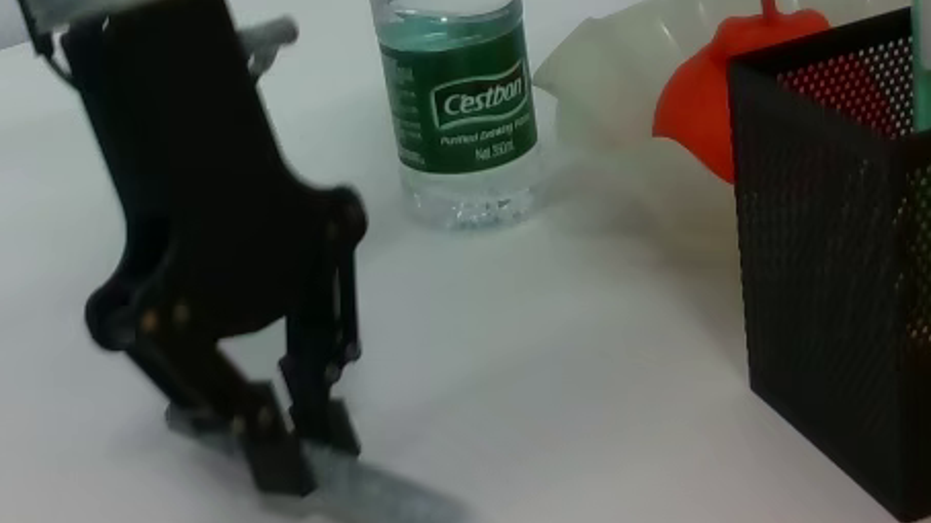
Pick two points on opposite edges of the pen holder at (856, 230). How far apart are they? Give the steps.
True size ≈ 12.5 cm
Edges: (839, 28), (859, 485)
Size in the image = √((859 − 839)² + (485 − 28)²) = 457 px
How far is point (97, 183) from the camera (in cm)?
64.4
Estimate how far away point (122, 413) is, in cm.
43.9
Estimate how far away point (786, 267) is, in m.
0.344
